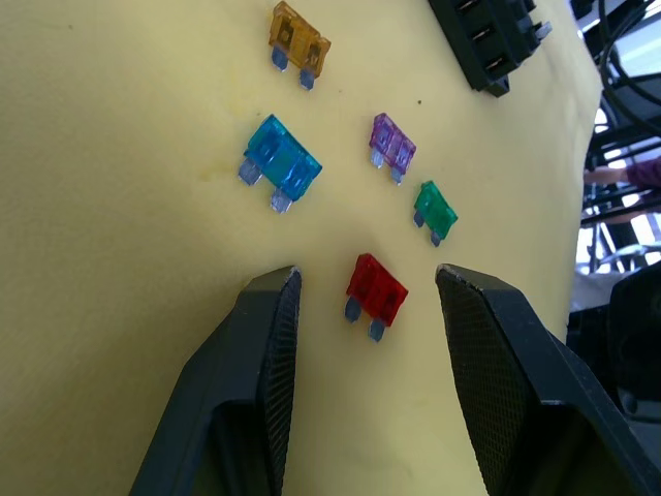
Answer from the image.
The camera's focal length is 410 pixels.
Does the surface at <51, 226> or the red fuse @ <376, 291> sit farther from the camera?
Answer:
the red fuse @ <376, 291>
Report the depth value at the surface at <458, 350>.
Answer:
8.7 cm
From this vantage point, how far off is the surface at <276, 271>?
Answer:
9.7 cm
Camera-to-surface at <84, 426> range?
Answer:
6.7 cm
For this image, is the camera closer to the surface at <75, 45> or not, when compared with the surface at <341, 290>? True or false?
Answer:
true
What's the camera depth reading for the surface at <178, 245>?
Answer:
8.4 cm
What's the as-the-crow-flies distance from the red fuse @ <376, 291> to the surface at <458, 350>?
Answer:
3.2 cm
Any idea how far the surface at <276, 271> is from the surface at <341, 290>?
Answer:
2.1 cm
